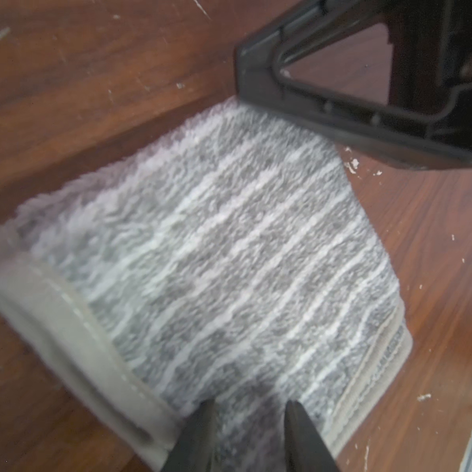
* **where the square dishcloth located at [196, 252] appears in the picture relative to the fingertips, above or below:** Above.
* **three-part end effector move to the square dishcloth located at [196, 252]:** Left by 1.7cm, up by 4.6cm and forward by 1.7cm.
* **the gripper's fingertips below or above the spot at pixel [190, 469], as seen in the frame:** Above.
